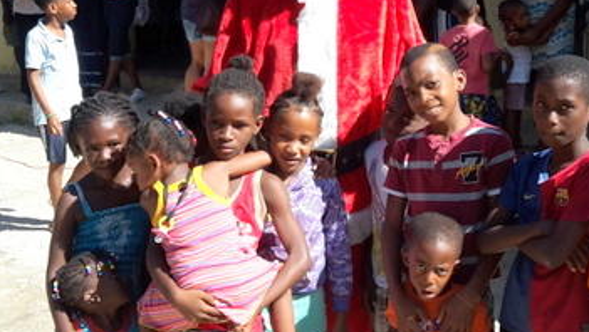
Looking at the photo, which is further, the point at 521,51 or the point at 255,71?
the point at 521,51

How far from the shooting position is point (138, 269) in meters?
2.50

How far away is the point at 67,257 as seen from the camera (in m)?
2.47

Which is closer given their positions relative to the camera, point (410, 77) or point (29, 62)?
point (410, 77)

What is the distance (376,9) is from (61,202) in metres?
1.16

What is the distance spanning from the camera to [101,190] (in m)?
2.50

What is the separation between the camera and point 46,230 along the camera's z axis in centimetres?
552

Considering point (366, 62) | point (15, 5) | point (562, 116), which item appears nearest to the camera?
point (562, 116)

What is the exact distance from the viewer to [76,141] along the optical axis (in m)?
2.51

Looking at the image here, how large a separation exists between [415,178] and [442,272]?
0.89ft

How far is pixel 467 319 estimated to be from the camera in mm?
2321

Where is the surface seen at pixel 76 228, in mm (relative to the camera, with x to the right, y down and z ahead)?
(-585, 169, 2480)

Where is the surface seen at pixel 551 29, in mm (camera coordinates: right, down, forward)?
(1644, -876, 5801)

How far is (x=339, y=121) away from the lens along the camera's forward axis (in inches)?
113

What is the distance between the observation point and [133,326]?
250 cm

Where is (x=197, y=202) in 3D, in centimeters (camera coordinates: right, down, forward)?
(-24, 9, 228)

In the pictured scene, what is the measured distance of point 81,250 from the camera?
2.48 m

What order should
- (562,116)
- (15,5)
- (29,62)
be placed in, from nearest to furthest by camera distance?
(562,116)
(29,62)
(15,5)

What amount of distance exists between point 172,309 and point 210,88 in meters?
0.59

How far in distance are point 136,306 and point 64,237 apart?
0.87 feet

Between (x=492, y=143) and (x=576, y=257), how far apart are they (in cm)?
38

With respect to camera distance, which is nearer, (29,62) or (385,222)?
(385,222)

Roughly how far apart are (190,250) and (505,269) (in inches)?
103
